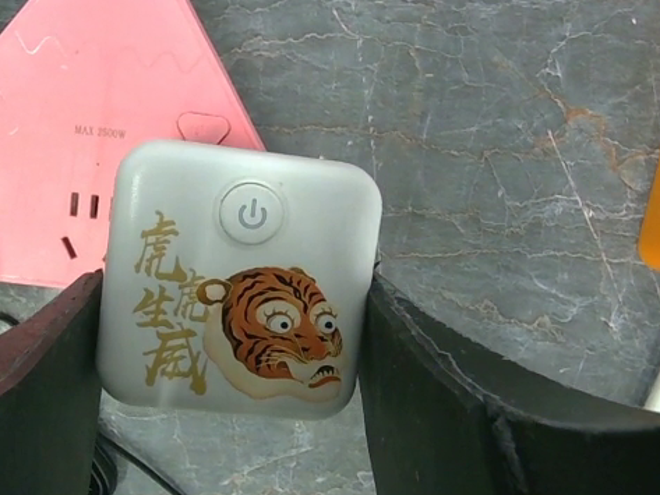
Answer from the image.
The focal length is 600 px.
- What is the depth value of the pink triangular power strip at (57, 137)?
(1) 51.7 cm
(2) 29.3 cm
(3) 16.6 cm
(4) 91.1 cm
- (3)
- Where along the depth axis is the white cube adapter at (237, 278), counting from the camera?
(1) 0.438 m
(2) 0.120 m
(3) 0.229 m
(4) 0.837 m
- (2)
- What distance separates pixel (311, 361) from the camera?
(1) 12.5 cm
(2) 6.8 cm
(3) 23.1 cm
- (1)
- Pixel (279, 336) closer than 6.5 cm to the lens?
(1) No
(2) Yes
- (1)
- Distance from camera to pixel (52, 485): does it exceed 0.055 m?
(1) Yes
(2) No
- (1)
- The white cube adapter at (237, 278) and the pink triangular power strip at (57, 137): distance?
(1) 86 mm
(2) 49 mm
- (1)
